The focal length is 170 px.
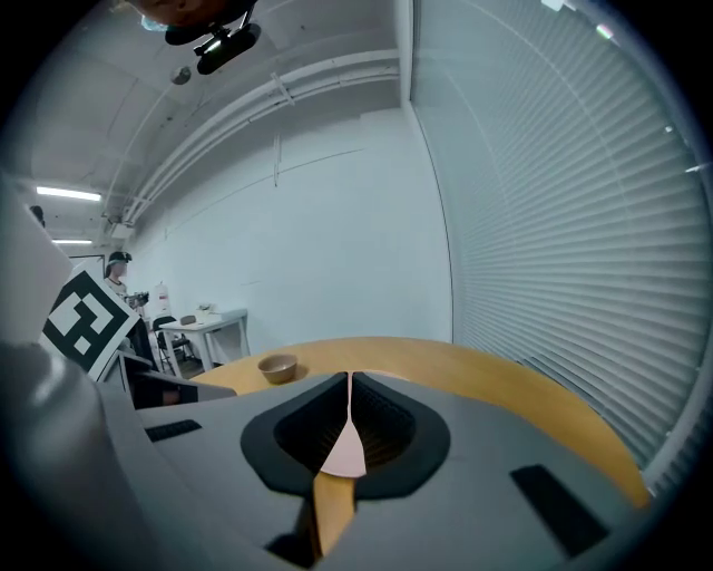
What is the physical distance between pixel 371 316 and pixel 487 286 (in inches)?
34.50

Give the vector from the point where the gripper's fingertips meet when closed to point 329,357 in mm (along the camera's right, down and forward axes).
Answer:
(-76, 181, 431)

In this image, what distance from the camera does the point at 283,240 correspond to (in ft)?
4.748

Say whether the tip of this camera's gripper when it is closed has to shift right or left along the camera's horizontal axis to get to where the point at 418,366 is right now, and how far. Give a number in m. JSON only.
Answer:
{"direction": "right", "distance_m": 0.183}

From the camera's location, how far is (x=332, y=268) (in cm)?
137.3

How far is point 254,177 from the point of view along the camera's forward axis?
59.01 inches

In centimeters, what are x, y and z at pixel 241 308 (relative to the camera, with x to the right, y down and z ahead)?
(-118.9, 21.4, 157.1)

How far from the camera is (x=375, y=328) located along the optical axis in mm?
1330

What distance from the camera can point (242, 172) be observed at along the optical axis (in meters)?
1.534

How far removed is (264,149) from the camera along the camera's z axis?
147.2cm

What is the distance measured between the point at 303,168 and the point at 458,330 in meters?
1.868

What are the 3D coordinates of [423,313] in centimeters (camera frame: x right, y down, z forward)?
(54.9, 20.2, 124.6)

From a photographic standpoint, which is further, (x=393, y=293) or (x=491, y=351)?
(x=393, y=293)

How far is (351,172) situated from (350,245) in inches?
26.84

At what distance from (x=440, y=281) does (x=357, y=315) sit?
0.710 m

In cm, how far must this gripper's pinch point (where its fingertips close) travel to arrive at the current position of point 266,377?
39.8

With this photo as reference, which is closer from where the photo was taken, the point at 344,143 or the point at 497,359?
the point at 497,359

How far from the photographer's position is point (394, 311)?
129.2 centimetres

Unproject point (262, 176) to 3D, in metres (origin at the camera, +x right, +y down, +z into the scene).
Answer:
(-0.985, -1.201, 1.478)

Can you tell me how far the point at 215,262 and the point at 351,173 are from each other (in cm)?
178.4

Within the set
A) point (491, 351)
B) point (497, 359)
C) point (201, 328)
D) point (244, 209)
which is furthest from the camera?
point (244, 209)

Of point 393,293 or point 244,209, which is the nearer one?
point 393,293

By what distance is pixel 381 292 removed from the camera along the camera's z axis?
130.6 centimetres

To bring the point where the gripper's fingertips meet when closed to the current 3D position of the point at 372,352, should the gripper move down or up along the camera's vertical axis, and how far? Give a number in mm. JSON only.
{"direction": "down", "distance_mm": 165}

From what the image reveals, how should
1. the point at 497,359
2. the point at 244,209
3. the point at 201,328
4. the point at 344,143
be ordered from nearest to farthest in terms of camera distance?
the point at 497,359
the point at 201,328
the point at 344,143
the point at 244,209

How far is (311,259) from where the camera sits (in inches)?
55.28

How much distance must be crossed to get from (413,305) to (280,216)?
1432mm
